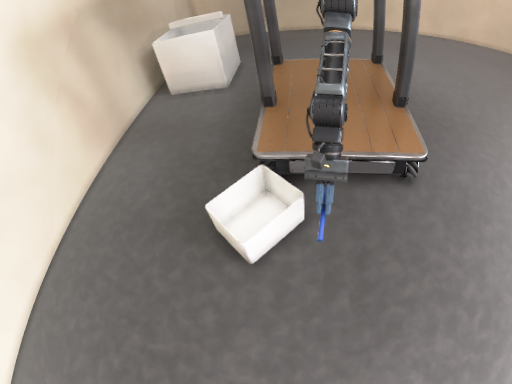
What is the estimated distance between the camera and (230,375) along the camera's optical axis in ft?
1.76

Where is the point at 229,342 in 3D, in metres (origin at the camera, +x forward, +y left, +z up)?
(0.595, 0.067, -0.382)

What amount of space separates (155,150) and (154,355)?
87.8 cm

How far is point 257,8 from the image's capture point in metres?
0.68

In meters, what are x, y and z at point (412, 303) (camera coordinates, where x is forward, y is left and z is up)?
(0.568, -0.411, -0.293)

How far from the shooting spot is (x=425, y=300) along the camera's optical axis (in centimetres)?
56.2

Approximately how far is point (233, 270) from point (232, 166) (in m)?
0.42

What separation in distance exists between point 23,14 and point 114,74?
63.9cm

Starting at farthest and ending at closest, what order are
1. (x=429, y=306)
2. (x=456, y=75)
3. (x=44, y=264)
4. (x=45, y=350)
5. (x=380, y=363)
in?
(x=456, y=75) → (x=44, y=264) → (x=45, y=350) → (x=429, y=306) → (x=380, y=363)

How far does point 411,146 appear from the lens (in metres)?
0.73

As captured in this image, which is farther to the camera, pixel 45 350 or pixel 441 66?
pixel 441 66

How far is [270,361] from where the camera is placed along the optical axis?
21.62 inches

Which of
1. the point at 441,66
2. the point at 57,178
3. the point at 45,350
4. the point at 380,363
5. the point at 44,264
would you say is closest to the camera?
the point at 380,363

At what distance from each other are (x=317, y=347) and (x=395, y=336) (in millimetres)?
200

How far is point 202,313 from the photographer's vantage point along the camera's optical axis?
65.5cm

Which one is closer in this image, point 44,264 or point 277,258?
point 277,258

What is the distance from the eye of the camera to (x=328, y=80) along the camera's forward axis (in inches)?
21.14

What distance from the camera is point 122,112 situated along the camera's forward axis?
1.30m

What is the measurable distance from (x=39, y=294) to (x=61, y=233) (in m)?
0.28

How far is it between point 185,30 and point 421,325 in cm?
194.5

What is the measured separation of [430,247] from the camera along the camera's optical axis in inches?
25.70

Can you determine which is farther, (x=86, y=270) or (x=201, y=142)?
(x=201, y=142)

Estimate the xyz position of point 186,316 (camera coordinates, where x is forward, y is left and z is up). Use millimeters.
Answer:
(654, 191, -342)
